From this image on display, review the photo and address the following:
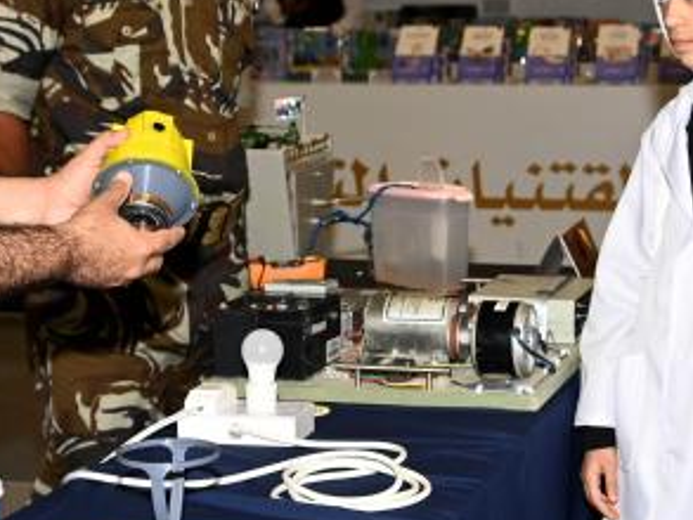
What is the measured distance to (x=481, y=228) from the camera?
6.29 m

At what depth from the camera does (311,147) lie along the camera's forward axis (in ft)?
10.5

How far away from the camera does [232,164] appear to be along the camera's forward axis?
132 inches

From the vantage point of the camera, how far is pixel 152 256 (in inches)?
80.2

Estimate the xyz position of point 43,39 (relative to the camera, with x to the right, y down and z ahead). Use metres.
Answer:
(-0.55, -0.41, 3.38)

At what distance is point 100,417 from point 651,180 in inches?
46.9

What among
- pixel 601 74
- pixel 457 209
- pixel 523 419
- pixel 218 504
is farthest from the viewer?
pixel 601 74

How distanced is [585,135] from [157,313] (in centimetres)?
309

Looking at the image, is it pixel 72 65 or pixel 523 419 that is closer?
pixel 523 419

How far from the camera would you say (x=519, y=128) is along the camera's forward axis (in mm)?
6236

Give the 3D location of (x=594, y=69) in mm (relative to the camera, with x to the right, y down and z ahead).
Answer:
(854, -656, 6184)

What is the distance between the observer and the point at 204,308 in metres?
3.38

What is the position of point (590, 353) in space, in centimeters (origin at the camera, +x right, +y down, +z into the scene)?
(35, 14, 261)

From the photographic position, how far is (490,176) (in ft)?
20.6

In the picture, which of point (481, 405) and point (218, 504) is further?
point (481, 405)

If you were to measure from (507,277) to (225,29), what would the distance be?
0.78 metres

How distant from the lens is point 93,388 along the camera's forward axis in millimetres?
3326

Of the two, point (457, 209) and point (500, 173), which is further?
point (500, 173)

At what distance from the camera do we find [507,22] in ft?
21.9

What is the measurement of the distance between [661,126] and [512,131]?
3607 mm

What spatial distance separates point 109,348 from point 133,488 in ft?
4.08

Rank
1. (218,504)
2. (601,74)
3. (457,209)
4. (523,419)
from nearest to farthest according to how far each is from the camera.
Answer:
(218,504) → (523,419) → (457,209) → (601,74)

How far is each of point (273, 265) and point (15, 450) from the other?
2627 mm
